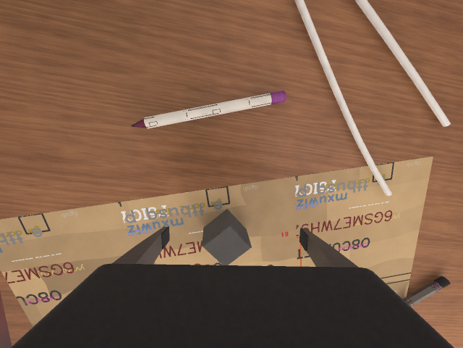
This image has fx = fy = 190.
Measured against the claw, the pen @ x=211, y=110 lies left.
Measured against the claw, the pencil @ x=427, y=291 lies right.
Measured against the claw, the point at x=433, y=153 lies right.
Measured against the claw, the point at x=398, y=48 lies right.
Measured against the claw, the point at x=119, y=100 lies left.
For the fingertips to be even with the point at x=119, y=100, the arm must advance 1.6 centimeters.
